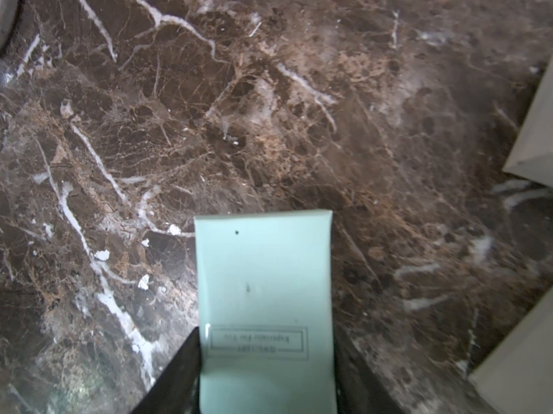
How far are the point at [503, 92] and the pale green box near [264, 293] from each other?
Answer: 6.8 inches.
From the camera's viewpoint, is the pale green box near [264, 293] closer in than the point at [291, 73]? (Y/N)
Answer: Y.
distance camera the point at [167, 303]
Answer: 6.0 inches.
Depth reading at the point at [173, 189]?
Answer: 6.3 inches.
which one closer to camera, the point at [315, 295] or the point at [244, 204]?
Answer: The point at [315, 295].
